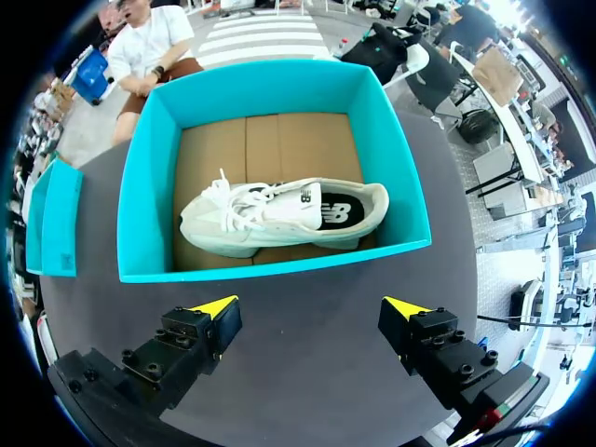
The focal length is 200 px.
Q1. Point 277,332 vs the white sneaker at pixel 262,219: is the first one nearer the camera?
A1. Nope.

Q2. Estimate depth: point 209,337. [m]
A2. 0.067m.

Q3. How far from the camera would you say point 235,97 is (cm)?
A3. 26.9cm.

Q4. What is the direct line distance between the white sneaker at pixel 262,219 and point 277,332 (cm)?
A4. 19.6cm.

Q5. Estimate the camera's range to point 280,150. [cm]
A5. 33.0cm.

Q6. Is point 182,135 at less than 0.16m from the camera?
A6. Nope.

